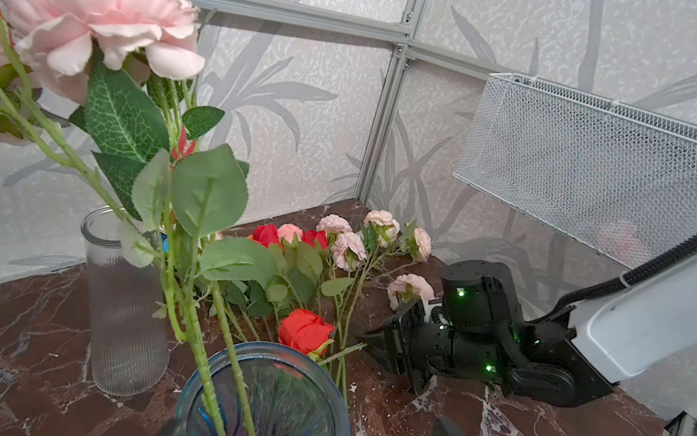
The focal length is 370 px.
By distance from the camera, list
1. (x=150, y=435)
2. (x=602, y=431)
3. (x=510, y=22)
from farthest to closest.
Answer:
(x=510, y=22), (x=602, y=431), (x=150, y=435)

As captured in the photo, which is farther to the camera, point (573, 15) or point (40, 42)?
point (573, 15)

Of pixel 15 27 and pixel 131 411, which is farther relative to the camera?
pixel 131 411

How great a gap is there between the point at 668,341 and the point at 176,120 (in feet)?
1.32

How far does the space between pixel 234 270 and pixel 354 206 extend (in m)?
0.79

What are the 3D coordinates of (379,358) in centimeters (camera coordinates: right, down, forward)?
(3.9, 18.1, 50.9)

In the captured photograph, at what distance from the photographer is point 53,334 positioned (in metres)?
0.43

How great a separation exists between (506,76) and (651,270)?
1.458 ft

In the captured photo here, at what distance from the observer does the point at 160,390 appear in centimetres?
42.0

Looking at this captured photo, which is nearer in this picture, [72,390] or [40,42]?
[40,42]

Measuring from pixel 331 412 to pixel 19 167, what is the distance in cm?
53.5

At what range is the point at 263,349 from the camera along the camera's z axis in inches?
9.66

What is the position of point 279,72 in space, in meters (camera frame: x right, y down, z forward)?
(-0.136, -0.258, 0.699)

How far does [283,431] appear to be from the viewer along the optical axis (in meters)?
0.25

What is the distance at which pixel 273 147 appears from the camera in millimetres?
767

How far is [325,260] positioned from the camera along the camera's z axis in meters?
0.70

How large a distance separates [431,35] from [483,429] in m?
0.72

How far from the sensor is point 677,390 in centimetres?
65.5

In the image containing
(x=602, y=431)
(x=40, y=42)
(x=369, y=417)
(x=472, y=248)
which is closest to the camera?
(x=40, y=42)

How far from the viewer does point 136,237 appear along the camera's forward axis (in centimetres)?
16.8

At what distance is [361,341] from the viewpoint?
53.5 cm

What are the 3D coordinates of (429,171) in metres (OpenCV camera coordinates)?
(0.184, -0.101, 0.903)

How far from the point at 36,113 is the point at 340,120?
28.82 inches
